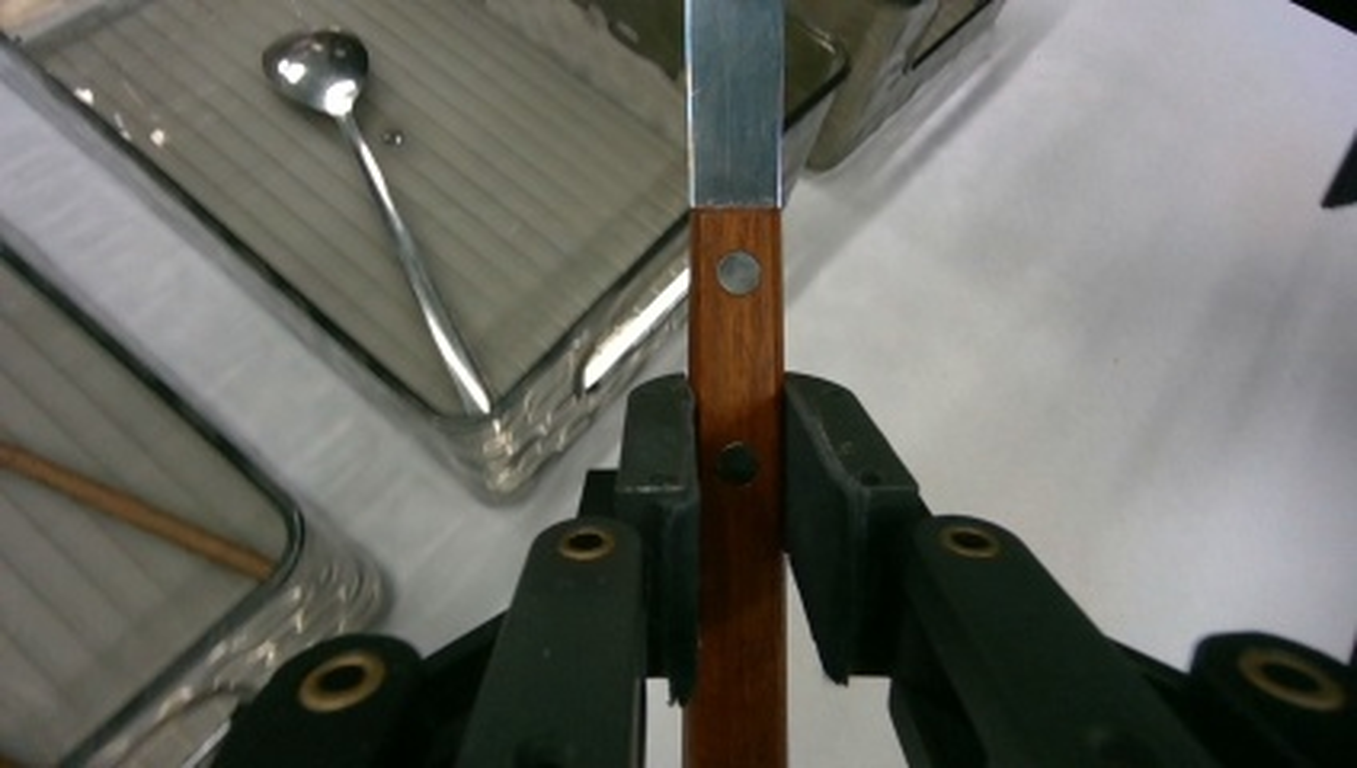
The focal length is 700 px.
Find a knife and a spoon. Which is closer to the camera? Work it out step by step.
Knife: at (731, 40), depth ~ 8.9 cm
Spoon: at (312, 59), depth ~ 26.1 cm
Compare the depths: 8.9 < 26.1
Closer to the camera: knife
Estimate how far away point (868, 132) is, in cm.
28.2
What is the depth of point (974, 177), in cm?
28.8
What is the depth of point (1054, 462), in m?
0.24
